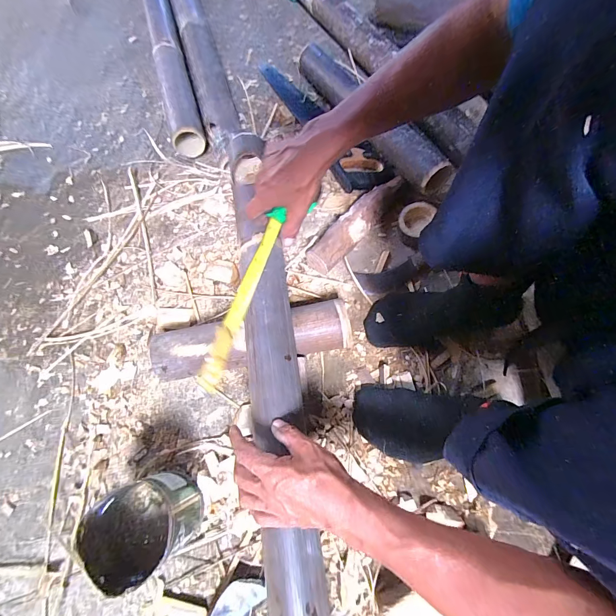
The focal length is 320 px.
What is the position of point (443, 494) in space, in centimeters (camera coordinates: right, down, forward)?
(19.9, 27.4, 46.9)

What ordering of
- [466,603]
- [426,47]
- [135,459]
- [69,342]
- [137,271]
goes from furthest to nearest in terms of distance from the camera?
[137,271]
[69,342]
[135,459]
[426,47]
[466,603]

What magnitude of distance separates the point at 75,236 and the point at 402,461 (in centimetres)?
70.0

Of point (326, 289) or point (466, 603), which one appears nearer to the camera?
point (466, 603)

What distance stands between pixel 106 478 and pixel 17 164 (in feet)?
2.13

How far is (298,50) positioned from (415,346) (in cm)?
76.2

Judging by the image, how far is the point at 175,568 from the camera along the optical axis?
1.389ft

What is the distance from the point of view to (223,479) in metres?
0.45

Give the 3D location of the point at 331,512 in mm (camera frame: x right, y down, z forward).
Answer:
(22, 196, 306)

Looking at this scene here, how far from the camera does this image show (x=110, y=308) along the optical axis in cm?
55.0

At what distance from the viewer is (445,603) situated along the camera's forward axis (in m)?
0.25

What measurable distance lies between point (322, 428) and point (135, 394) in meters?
0.30

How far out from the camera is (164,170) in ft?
2.16

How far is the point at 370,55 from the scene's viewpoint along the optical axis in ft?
2.43

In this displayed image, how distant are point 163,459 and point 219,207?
0.45 meters

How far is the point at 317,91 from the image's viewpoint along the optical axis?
0.74m

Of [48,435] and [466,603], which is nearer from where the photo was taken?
[466,603]

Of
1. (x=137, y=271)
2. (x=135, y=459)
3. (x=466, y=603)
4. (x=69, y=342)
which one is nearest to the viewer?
(x=466, y=603)

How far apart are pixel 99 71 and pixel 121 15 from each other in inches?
7.73

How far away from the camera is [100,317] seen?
543 millimetres

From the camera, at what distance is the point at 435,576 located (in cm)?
25.5

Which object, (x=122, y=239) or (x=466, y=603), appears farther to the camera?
(x=122, y=239)

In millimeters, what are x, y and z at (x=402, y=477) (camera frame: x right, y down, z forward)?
(141, 253, 478)
